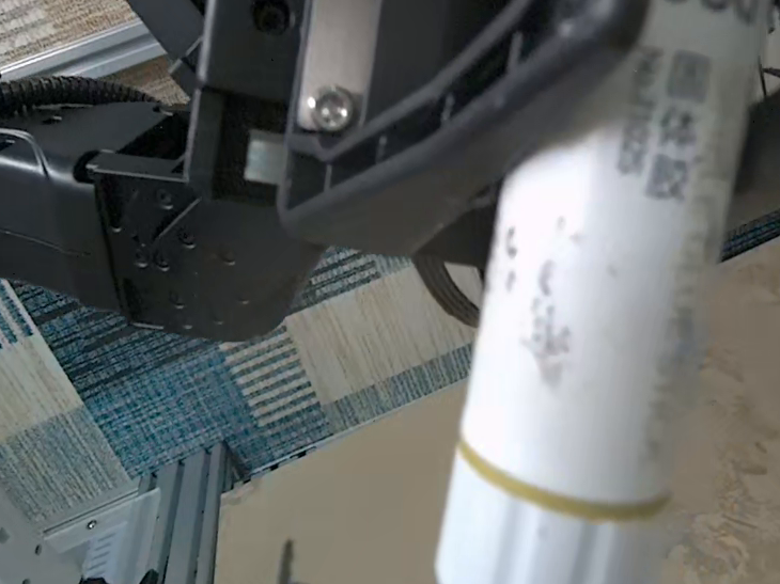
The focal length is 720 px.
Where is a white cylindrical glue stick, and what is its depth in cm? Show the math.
Pixel: (589, 348)
Edges: (536, 154), (730, 191)
Size in the image = √((730 - 536)² + (191 - 154)²) = 197 px
Physical size ≈ 1.9 cm
Depth = focal length × physical size / size in the image = 720 × 1.9 / 197 = 6.9 cm
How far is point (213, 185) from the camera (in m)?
0.132
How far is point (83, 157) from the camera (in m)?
0.219
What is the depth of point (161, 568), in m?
0.639
